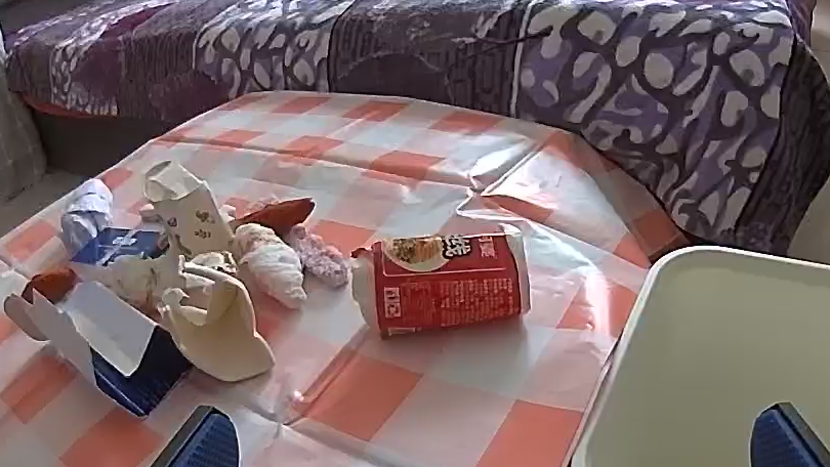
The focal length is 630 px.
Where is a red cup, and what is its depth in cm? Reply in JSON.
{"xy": [448, 283], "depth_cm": 35.3}
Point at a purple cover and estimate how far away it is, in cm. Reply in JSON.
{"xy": [499, 22], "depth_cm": 66.5}
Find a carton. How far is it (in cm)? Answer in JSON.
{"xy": [110, 334], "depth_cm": 34.6}
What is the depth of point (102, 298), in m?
0.366
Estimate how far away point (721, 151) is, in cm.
55.8
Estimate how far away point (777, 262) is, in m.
0.391
